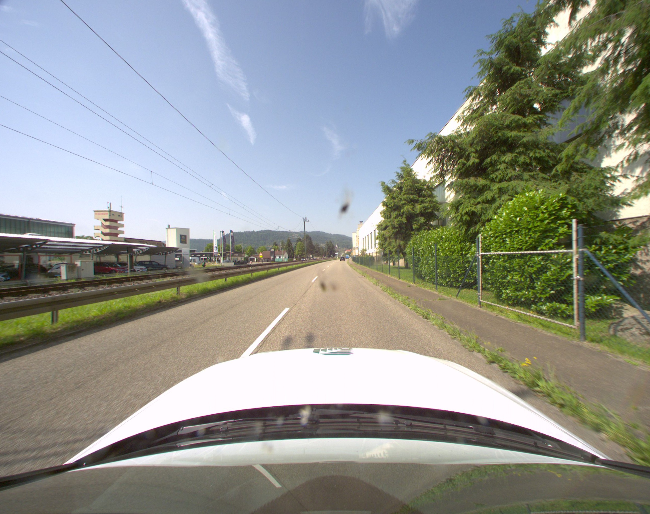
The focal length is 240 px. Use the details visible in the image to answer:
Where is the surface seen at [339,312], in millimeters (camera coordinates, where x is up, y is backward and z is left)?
(-1548, -6669, -287)

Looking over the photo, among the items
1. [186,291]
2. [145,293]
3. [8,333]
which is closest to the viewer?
[8,333]

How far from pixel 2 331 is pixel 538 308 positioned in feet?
36.8

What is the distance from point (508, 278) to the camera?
6.16 m

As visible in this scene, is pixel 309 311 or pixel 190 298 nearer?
pixel 309 311

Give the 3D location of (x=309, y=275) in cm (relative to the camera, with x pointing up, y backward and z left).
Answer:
(-165, -2006, 165)

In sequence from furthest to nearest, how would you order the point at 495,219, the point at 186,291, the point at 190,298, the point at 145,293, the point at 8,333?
the point at 186,291
the point at 190,298
the point at 145,293
the point at 495,219
the point at 8,333

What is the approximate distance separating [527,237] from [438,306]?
266 cm

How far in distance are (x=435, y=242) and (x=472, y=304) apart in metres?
3.97

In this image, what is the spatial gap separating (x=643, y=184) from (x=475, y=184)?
3419mm

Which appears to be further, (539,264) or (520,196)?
(520,196)

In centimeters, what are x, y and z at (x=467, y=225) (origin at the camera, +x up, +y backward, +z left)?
(91, -756, -427)

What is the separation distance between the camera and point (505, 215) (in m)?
6.16

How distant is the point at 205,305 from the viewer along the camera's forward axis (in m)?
7.85

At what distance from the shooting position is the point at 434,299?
25.9 feet

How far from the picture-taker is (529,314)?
5.01 meters

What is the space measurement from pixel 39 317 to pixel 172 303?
2756 millimetres

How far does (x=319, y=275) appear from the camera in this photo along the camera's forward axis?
65.7 feet

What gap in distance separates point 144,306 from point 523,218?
33.2ft

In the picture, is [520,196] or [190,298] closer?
[520,196]

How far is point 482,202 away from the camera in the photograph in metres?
7.44

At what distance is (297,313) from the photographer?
6683 mm

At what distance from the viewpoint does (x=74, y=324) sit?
199 inches
